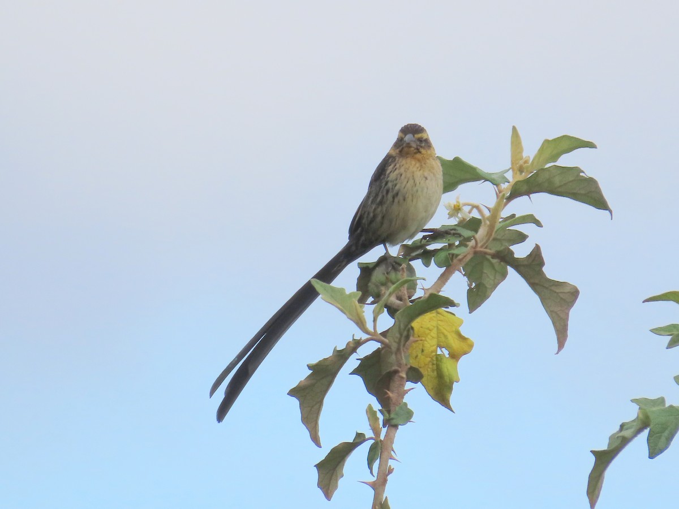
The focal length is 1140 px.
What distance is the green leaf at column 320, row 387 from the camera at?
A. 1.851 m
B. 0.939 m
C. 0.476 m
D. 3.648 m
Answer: B.
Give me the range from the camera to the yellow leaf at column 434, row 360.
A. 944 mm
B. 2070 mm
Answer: A.
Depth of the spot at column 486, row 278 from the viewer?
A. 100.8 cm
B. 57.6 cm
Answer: A.
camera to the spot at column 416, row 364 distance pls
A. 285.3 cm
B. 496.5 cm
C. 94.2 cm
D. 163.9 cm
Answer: C.
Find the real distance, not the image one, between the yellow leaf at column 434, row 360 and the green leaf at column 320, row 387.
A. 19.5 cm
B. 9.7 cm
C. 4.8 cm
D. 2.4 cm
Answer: B.
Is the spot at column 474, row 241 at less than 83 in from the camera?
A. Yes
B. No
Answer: A.
